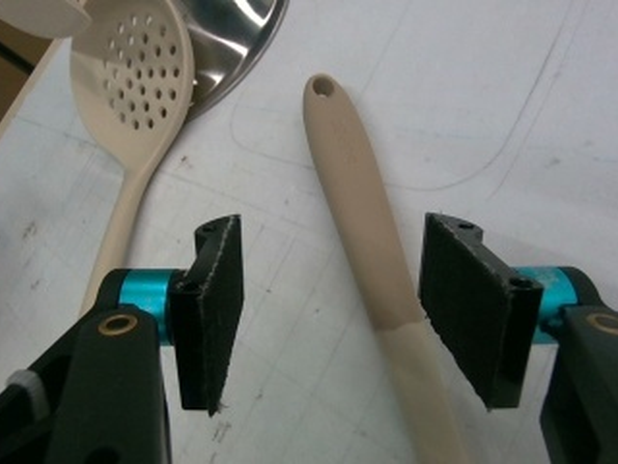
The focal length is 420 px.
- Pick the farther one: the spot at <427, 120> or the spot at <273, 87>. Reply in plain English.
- Between the spot at <427, 120> and the spot at <273, 87>, the object deeper in the scene is the spot at <273, 87>.
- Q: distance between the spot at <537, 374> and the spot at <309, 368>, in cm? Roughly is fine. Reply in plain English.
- Taking depth into account, the spot at <537, 374> and the spot at <309, 368> are 7 centimetres apart.
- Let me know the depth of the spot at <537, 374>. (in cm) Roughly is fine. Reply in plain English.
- The scene depth at the spot at <537, 374> is 11 centimetres.
